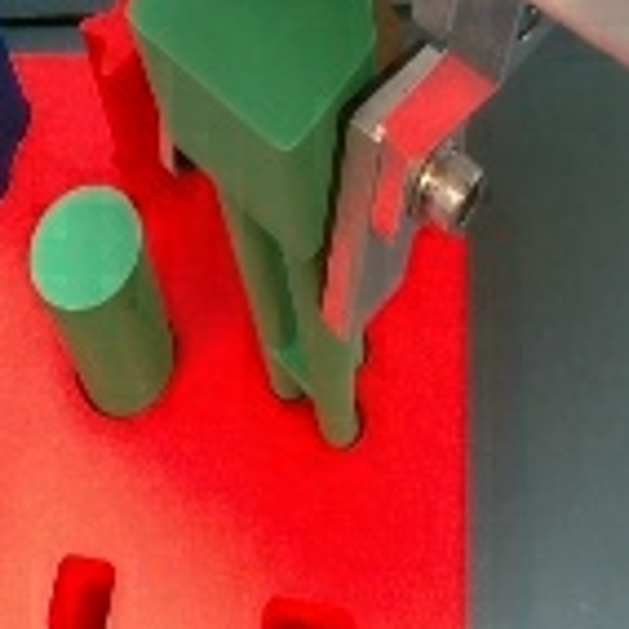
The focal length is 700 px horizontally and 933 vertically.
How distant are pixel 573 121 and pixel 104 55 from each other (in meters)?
0.217

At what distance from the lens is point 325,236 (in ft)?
0.427

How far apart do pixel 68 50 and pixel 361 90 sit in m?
0.299

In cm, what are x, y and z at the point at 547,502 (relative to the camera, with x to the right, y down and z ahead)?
(8.4, 5.2, 26.1)

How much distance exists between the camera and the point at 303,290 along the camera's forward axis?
0.149 meters

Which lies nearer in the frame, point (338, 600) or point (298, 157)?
point (298, 157)

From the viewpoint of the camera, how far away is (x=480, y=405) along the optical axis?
27.8 centimetres

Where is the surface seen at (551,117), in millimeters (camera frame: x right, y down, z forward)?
(108, -68, 337)

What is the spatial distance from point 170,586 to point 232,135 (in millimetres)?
120

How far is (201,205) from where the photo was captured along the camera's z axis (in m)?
0.252

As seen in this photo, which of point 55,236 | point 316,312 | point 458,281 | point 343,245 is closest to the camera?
point 343,245

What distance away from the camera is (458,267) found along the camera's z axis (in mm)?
244

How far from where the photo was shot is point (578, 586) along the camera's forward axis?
249mm

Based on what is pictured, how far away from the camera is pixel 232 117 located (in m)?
0.112

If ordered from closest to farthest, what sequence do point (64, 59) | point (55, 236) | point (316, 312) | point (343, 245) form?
point (343, 245) < point (316, 312) < point (55, 236) < point (64, 59)

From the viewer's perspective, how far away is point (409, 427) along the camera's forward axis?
0.719 feet

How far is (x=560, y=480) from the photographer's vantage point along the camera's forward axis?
0.264m

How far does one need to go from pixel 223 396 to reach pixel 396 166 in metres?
0.129

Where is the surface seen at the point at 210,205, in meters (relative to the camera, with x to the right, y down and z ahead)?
(-0.038, -0.030, 0.251)

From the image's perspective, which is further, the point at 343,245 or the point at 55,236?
the point at 55,236

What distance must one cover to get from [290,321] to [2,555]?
0.342 ft

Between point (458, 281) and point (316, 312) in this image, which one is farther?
point (458, 281)

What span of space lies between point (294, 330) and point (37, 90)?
0.515ft
